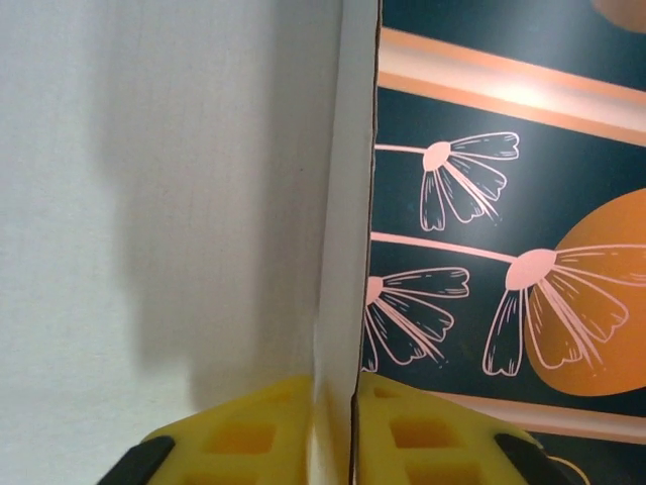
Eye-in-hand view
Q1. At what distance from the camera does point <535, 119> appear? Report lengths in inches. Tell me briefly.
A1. Point <535, 119> has a depth from the camera of 13.7 in.

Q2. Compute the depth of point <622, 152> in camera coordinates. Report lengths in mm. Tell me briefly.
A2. In this image, the depth of point <622, 152> is roughly 357 mm.

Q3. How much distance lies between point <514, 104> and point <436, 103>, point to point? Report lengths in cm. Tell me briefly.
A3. Going straight from point <514, 104> to point <436, 103> covers 6.9 cm.

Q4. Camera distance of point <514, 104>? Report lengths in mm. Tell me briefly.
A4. The depth of point <514, 104> is 342 mm.

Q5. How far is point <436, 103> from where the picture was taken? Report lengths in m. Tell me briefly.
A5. Measured from the camera, point <436, 103> is 0.338 m away.

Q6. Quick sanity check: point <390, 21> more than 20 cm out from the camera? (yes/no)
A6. Yes.

